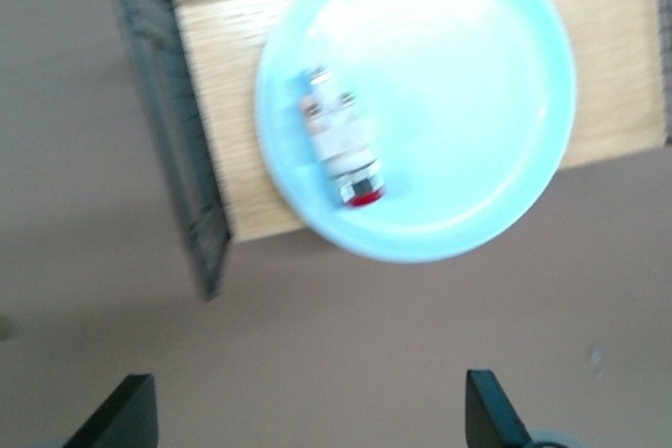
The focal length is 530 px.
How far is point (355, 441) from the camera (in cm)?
54.3
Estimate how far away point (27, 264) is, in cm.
46.5
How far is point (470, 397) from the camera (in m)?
0.141
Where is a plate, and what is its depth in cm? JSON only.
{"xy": [449, 48], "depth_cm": 31.0}
